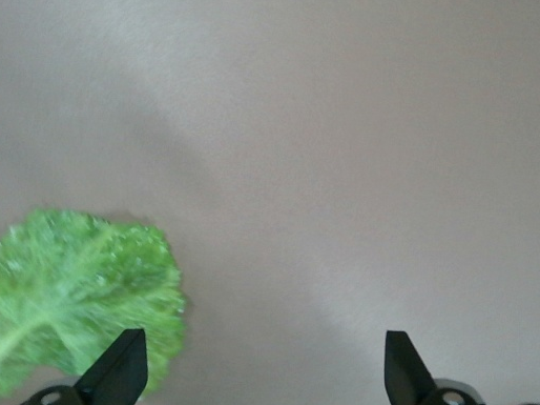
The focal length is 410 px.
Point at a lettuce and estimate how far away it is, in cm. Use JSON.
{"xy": [71, 279], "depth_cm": 24.7}
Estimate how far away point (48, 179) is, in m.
0.252
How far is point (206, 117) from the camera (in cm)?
26.9
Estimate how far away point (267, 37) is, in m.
0.273
